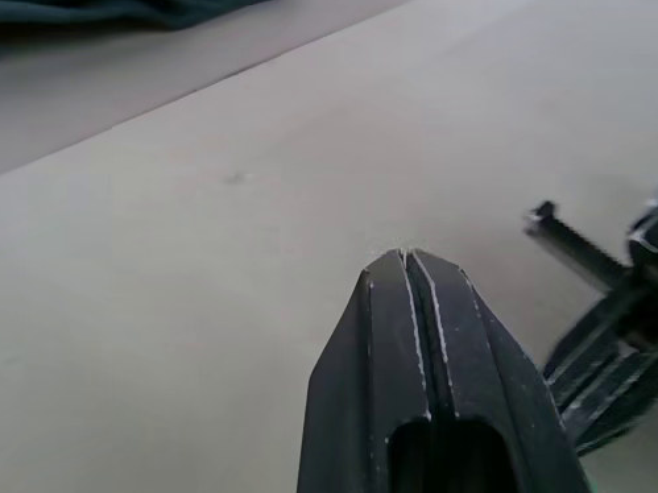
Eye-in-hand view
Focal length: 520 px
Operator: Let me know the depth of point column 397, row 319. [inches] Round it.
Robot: 3 in
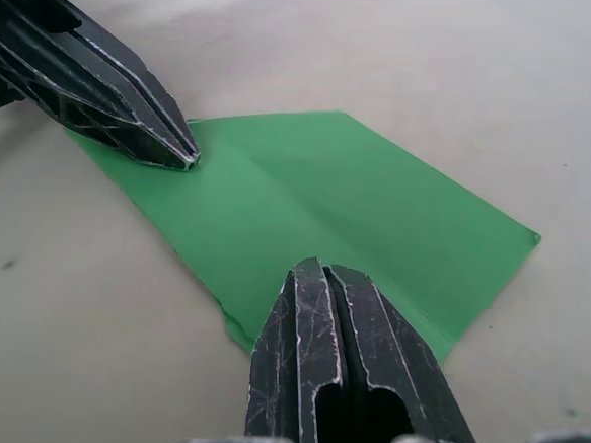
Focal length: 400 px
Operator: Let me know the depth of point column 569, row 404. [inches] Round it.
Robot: 3 in
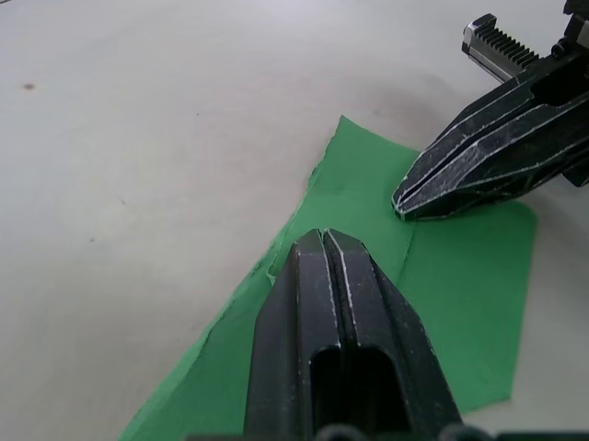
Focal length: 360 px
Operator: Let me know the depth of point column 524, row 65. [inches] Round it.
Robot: 6 in
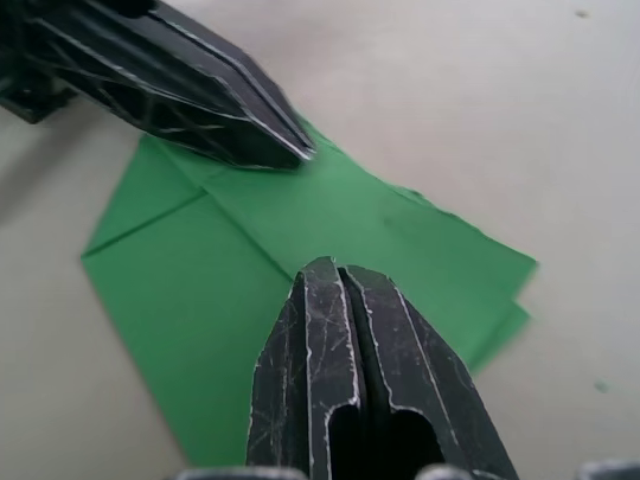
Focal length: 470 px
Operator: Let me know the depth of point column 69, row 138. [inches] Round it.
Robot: 6 in
